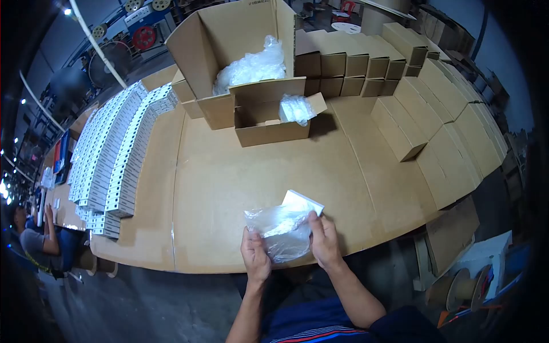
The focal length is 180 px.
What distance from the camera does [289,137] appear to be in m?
0.514

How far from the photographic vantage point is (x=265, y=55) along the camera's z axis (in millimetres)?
549

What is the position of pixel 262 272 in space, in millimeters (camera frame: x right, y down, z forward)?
(-15, 196, 305)

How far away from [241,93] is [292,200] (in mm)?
334

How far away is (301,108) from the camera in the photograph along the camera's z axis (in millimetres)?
482

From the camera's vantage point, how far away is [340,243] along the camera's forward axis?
0.407 m

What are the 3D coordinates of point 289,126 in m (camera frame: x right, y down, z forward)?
(0.053, -0.127, 0.484)

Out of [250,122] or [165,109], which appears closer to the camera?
[250,122]

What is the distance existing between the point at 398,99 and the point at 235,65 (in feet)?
2.099

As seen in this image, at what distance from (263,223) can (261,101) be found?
36.3cm

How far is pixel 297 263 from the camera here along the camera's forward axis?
1.307 feet

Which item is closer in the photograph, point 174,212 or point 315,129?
point 174,212

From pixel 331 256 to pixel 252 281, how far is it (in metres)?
0.165

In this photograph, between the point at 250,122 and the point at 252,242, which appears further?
the point at 250,122

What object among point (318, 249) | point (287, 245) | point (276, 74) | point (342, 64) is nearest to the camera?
point (318, 249)

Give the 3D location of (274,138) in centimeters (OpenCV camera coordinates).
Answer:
(1.3, -9.7, 51.1)

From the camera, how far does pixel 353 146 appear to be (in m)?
0.528

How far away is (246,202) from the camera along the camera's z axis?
0.478m

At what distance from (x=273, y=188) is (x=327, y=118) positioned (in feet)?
1.044

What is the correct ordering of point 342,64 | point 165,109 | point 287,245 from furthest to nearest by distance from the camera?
point 165,109, point 342,64, point 287,245

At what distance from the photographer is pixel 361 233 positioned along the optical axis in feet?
1.343

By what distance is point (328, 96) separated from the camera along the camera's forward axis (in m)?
0.612

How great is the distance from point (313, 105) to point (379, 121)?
0.297 meters
